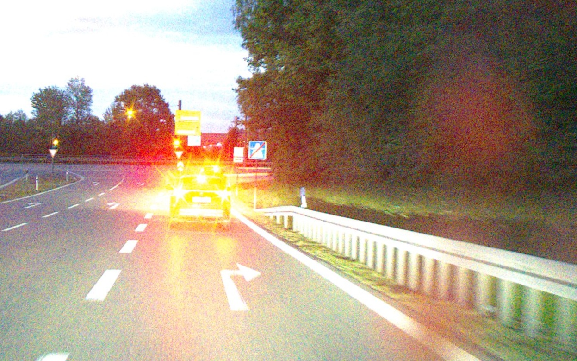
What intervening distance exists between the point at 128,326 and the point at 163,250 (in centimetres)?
824

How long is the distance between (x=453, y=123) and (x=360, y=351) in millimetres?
10719

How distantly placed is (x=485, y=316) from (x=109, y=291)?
4.92 meters

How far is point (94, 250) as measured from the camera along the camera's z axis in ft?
51.4

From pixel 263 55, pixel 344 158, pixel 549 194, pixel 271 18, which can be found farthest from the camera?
pixel 263 55

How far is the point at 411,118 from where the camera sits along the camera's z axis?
20686 millimetres

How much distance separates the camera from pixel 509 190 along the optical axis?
1605 centimetres

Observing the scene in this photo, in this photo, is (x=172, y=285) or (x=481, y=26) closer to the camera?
(x=172, y=285)

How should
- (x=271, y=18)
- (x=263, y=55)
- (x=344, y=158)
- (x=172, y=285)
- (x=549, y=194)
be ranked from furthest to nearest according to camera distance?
(x=263, y=55) > (x=271, y=18) > (x=344, y=158) > (x=549, y=194) > (x=172, y=285)

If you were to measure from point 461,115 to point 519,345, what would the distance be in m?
9.92

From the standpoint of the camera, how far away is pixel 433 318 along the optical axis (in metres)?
8.64

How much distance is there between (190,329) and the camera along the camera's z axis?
303 inches

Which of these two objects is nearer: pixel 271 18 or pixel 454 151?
pixel 454 151

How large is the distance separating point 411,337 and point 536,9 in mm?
8130

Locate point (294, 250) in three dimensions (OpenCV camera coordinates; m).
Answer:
(0.12, 1.50, 16.86)

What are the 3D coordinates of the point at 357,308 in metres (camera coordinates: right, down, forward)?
(0.84, 1.47, 9.13)

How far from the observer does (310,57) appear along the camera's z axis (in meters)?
37.9

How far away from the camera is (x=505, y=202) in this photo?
15534 mm

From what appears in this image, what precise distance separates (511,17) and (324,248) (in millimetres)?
7469

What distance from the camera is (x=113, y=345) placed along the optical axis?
22.3 feet

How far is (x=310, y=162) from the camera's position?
37.5 meters

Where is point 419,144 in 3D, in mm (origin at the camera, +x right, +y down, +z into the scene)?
(3503, -918, 20299)

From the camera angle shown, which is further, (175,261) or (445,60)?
(445,60)
